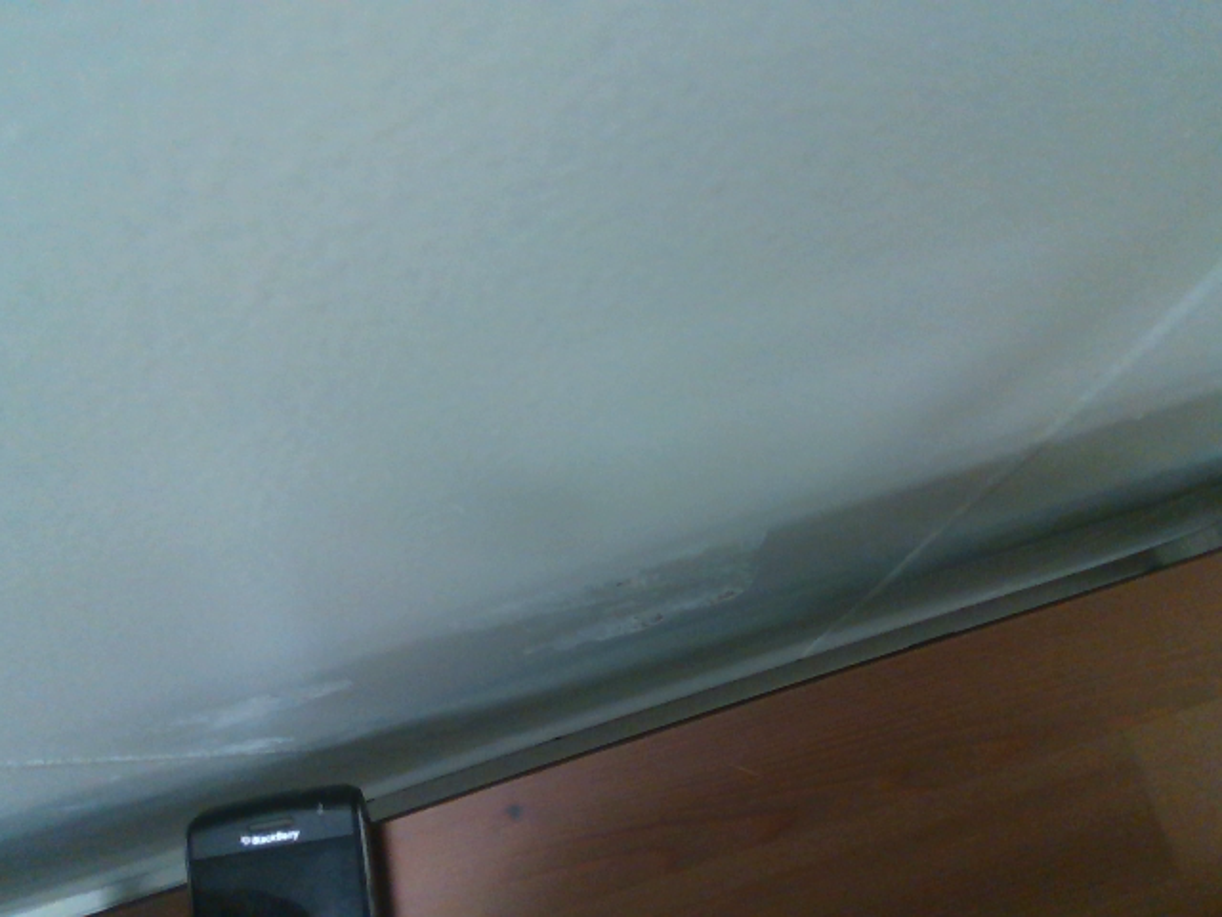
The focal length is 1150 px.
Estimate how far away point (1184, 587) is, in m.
0.380
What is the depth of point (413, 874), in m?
0.376
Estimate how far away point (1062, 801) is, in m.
0.369
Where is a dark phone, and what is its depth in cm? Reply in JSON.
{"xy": [279, 858], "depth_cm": 36.5}
